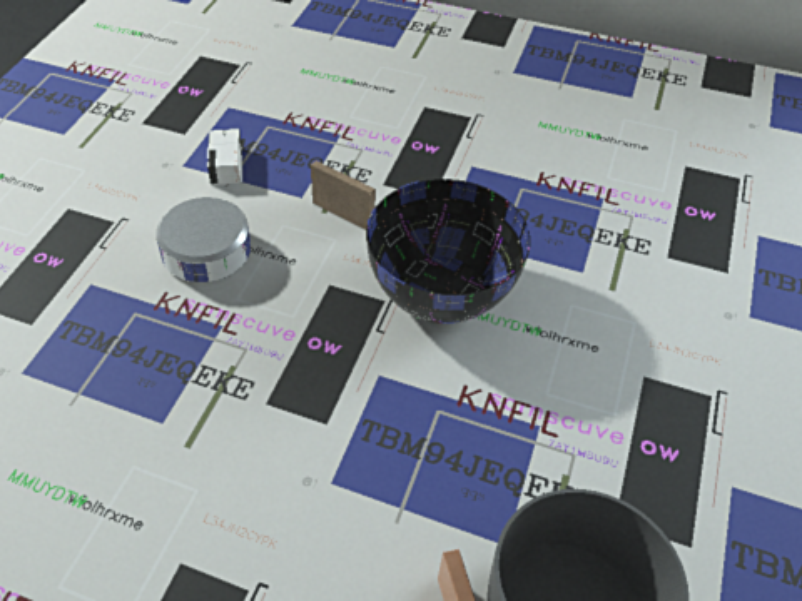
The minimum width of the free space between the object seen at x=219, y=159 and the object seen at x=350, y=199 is 8.0 centimeters.
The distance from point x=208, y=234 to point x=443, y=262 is 21.9 centimeters.
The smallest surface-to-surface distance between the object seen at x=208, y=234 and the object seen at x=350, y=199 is 7.6 centimeters.
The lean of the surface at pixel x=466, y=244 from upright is 35 degrees.
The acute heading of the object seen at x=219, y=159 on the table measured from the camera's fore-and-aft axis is 9 degrees.
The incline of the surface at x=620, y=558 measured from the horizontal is 85 degrees.
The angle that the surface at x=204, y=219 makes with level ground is 0 degrees.
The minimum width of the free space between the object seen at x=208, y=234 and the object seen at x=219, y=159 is 5.1 centimeters.
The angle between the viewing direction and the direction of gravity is 40 degrees.
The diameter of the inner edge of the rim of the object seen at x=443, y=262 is 13.5 centimeters.
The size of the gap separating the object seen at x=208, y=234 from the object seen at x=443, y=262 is 11.7 centimeters.
